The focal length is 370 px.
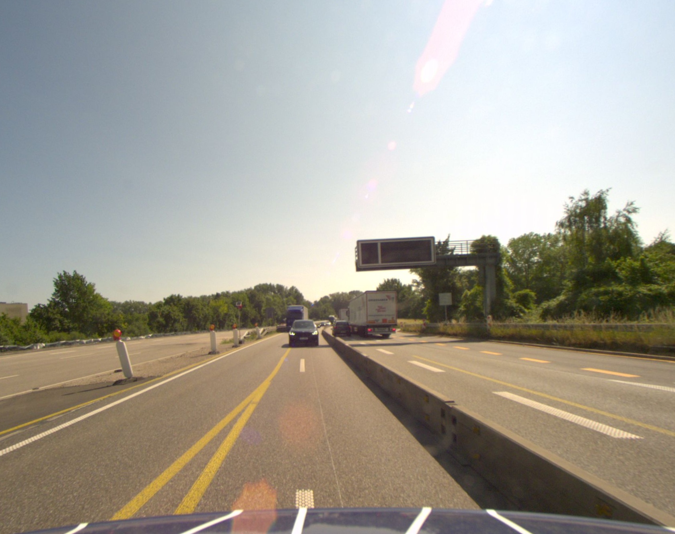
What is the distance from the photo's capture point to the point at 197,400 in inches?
291

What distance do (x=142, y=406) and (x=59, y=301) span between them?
247ft

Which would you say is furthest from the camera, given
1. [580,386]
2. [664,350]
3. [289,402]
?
[664,350]

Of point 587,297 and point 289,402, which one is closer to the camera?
point 289,402

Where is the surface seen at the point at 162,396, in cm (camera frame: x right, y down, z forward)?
(-417, 303, 795)

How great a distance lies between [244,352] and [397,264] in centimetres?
1300

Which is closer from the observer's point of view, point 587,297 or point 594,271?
point 587,297

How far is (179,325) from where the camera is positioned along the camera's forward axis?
72.7 meters

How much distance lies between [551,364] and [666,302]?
41.4 ft

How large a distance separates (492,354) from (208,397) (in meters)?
12.5

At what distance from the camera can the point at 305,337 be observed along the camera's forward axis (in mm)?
21819

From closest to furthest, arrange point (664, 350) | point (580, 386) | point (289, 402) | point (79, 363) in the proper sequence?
1. point (289, 402)
2. point (580, 386)
3. point (664, 350)
4. point (79, 363)

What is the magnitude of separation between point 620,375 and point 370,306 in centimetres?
2020

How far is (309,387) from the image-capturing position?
347 inches

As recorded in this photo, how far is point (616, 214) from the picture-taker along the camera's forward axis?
27.2 meters

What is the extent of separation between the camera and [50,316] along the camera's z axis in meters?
58.8

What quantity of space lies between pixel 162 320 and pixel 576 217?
209 feet

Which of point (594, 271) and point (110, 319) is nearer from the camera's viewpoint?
point (594, 271)

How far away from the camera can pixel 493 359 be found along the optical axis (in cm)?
1391

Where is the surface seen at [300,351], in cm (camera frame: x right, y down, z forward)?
(-207, 454, 1911)

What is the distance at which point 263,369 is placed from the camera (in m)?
12.5

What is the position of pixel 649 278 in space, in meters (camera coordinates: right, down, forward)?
(17.10, 0.87, 22.23)

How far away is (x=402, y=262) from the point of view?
27.1 metres
